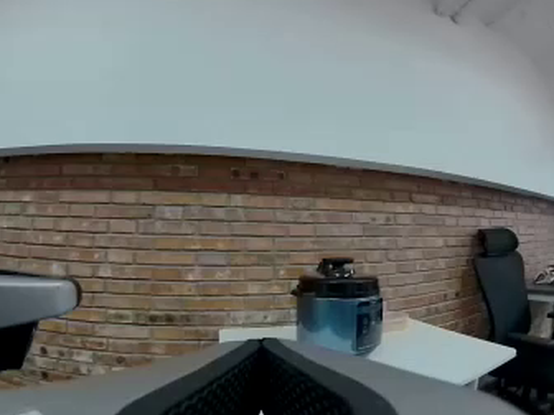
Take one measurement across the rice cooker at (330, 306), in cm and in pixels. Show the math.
Real size ≈ 23.5 cm
Endpoints: (297, 306), (381, 306)
Size in pixels = 381 − 297 = 84 px
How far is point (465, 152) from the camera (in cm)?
111.2
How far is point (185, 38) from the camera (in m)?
0.904
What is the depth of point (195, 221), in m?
0.963
